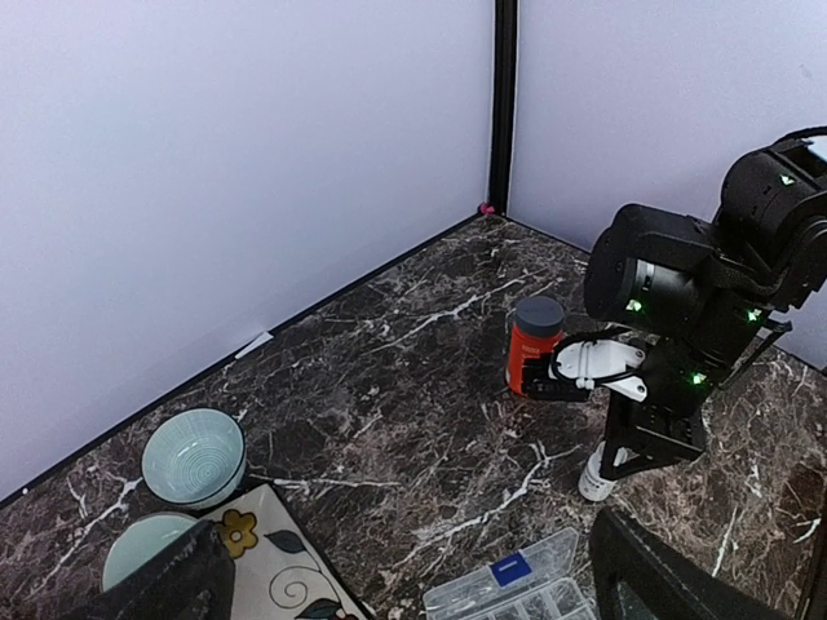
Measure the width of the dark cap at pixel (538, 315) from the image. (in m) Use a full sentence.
Side to side, the width of the dark cap at pixel (538, 315) is about 0.052 meters.
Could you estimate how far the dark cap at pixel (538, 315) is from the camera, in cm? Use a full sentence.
Seen from the camera, the dark cap at pixel (538, 315) lies at a depth of 43.4 centimeters.
